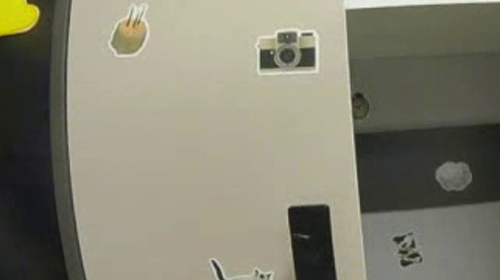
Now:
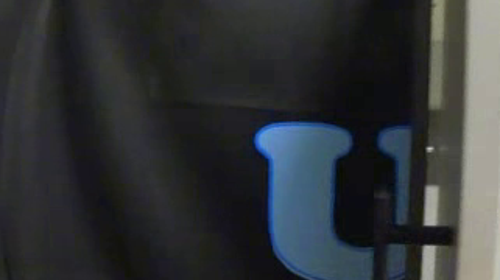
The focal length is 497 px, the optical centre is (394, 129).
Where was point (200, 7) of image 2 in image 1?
[18, 62]
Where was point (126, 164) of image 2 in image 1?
out of view
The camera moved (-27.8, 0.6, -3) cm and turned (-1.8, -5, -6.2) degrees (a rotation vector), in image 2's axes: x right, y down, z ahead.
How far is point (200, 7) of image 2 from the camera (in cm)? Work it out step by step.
In image 1: (18, 62)
Lens distortion: too large to triangulate
Depth by eye: about 78.0 cm
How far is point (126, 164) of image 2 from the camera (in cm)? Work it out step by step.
In image 1: out of view, so can't triangulate
Depth by eye: about 77.2 cm
